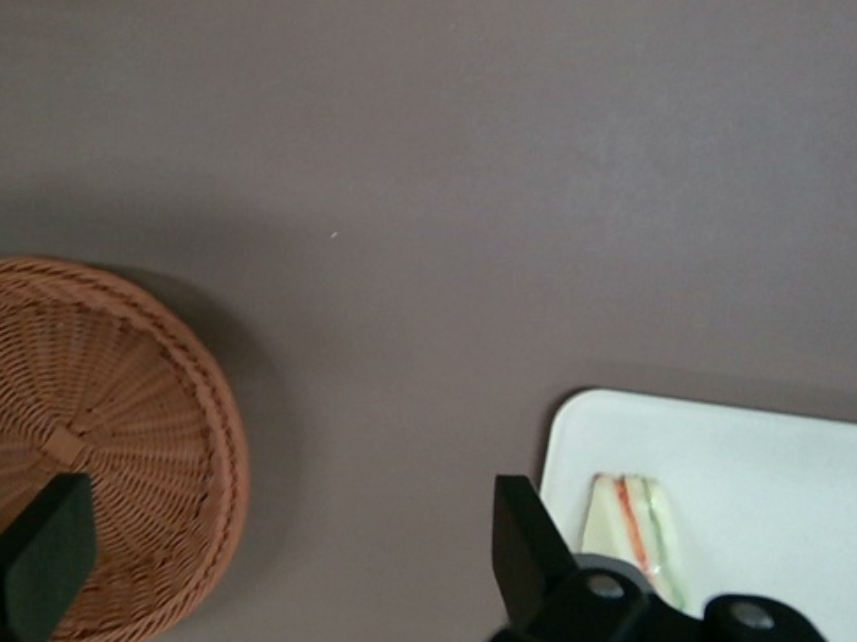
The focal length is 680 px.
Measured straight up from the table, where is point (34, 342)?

It's 0.016 meters up.

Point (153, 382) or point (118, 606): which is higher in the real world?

Point (118, 606) is higher.

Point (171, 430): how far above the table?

Its height is 0.017 meters.

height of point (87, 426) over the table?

It's 0.017 meters up.

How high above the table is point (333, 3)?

Its height is 0.000 meters.

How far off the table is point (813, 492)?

It's 0.000 meters up.

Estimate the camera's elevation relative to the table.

It's 0.489 meters up.

